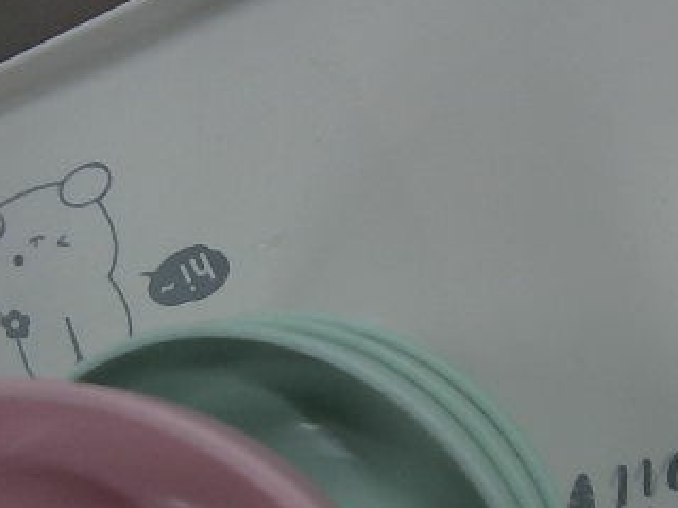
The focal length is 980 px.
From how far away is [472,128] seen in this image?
0.268 meters

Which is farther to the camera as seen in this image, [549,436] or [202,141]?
[202,141]

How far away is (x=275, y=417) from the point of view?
273 mm

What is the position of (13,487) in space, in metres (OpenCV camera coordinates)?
(-0.067, 0.048, 0.205)

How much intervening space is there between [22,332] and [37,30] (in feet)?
0.314

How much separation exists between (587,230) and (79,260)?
15.5 cm

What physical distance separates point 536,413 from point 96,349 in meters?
0.137

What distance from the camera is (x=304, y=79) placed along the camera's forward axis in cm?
28.3

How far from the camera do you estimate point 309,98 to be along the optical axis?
0.283m

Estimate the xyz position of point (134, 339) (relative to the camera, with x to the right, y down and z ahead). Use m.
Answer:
(-0.058, 0.024, 0.281)

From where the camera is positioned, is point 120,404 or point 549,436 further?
point 549,436

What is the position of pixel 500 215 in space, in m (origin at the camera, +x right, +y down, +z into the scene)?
(0.044, -0.010, 0.266)

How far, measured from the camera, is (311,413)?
27.1 cm

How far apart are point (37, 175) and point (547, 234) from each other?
16.0 centimetres

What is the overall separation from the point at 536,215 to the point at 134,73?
0.129 m

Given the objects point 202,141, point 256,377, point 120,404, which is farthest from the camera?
point 202,141

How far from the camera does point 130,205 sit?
0.993 feet

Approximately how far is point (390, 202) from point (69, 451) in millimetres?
116

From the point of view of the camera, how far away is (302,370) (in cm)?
26.8

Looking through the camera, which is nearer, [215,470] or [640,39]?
[215,470]

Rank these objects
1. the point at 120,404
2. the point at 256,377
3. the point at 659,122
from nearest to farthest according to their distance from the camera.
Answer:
the point at 120,404
the point at 659,122
the point at 256,377

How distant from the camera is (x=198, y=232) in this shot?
295 millimetres

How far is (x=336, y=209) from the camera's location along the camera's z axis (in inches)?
11.07
